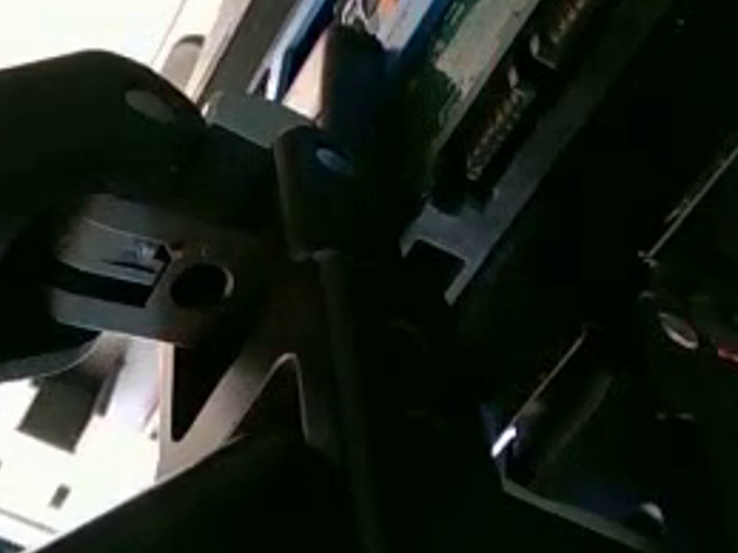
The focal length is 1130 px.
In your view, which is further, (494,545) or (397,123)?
(397,123)

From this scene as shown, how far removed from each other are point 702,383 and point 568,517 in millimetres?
33

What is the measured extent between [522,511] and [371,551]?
1.9 centimetres

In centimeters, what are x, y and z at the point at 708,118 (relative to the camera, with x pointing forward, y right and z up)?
(11.8, 3.6, 1.7)

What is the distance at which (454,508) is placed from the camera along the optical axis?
82mm

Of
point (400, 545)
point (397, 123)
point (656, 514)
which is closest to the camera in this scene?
point (400, 545)

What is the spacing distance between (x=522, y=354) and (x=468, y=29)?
0.04 m

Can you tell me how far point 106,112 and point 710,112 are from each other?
0.203 ft

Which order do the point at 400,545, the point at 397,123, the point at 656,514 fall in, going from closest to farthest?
the point at 400,545 < the point at 656,514 < the point at 397,123

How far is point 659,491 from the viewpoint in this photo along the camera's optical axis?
10.6 centimetres

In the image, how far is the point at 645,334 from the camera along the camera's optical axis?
122 mm

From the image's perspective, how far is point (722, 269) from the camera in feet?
1.34

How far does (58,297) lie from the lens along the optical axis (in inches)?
4.27

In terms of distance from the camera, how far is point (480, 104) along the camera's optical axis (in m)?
0.13

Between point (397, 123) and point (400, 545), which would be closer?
point (400, 545)

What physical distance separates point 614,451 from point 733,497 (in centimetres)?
2.1

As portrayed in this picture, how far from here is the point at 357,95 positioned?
15.3 centimetres

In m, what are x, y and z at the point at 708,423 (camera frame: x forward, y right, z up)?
(0.110, 0.033, -0.014)

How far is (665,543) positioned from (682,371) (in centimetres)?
2.6

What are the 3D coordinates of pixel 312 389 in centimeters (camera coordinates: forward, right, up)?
(9.0, -0.5, -0.9)

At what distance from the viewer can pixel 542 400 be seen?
130mm

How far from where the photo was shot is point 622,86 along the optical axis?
0.12 metres
